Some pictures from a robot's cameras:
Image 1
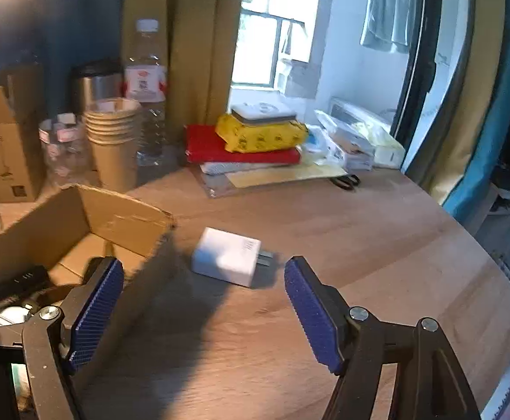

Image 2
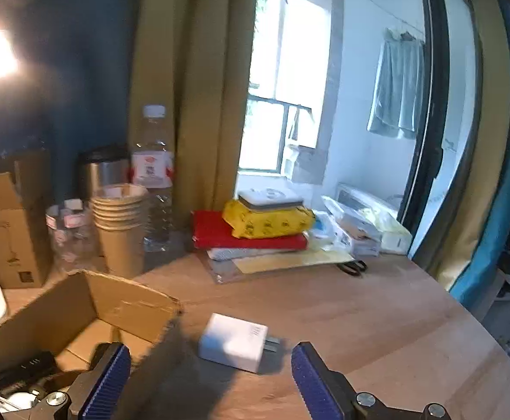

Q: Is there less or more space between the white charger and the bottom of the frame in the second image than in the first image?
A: less
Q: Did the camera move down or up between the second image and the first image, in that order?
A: down
